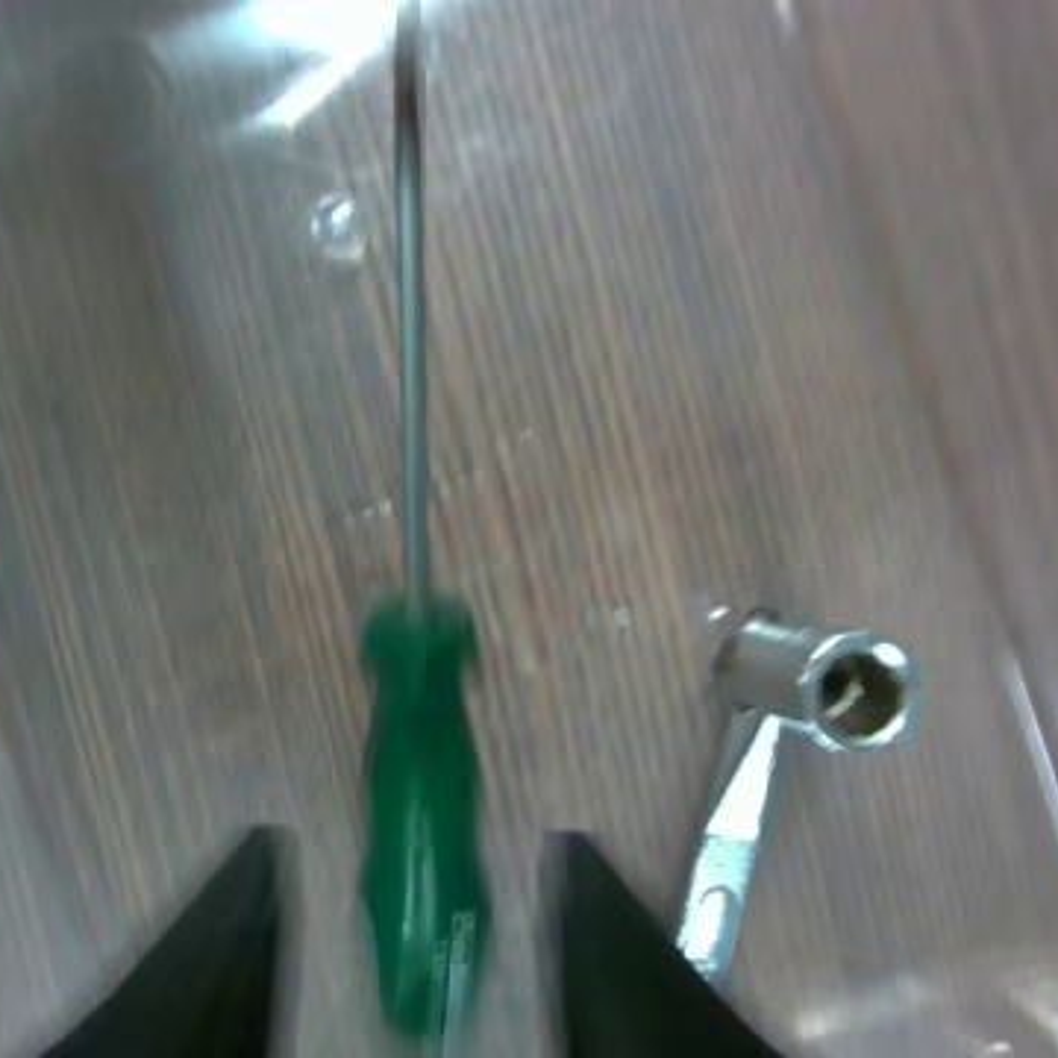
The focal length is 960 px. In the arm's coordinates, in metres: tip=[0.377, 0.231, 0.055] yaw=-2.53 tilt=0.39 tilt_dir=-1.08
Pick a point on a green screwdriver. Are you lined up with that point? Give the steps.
Green screwdriver: at (421, 871)
Spot straight below the gripper: (398, 715)
Offset right in the image ≈ 0.003 m
Offset up in the image ≈ -0.027 m
Image right, in the arm's axes = (cos(yaw), sin(yaw)) = (cos(-2.53), sin(-2.53)) = (-0.819, -0.574)
Image up, in the arm's axes = (-sin(yaw), cos(yaw)) = (0.574, -0.819)
Move = offset right * image right + offset up * image up = 0.003 * (-0.819, -0.574) + (-0.027) * (0.574, -0.819) = (-0.018, 0.020) m
New position = tip + move = (0.377, 0.231) + (-0.018, 0.020) = (0.359, 0.251) m
Length of the move = sqrt((-0.018)^2 + 0.020^2) = 0.027 m
Lined up (within 0.02 m)? 0.027 >= 0.02, so no
